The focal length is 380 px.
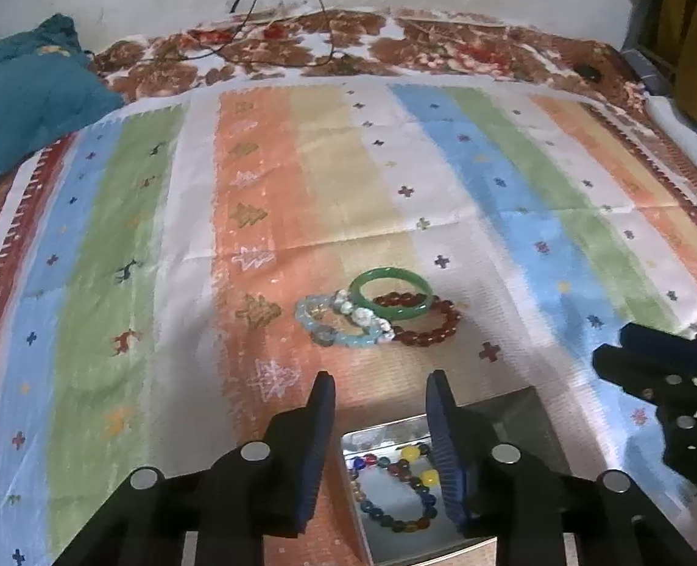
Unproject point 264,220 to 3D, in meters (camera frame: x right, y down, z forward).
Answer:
(-0.093, -0.069, 0.404)

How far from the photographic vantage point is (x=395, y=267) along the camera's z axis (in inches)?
14.66

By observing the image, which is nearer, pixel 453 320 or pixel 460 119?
pixel 453 320

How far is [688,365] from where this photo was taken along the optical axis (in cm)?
11.8

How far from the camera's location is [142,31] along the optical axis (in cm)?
71.3

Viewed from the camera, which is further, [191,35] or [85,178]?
[191,35]

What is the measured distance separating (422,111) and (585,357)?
1.561 feet

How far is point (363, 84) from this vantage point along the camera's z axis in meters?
0.640

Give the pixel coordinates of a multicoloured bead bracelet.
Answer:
(401, 527)

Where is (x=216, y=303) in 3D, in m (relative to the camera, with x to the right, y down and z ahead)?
(-0.122, 0.018, 0.331)

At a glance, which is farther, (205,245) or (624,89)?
(624,89)

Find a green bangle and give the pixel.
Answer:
(398, 312)

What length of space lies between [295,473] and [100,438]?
0.889 feet

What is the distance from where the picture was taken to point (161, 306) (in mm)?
326

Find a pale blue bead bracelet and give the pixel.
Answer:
(340, 340)

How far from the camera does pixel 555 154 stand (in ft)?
1.806

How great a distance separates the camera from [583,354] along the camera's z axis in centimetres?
30.6

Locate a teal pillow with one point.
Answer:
(20, 98)

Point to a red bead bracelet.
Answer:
(428, 339)

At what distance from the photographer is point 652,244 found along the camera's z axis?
0.432 meters

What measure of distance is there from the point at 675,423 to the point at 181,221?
1.479 feet

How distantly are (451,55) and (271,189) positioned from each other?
645mm

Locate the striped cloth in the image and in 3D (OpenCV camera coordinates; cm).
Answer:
(312, 183), at (-4.5, -12.2, 44.8)
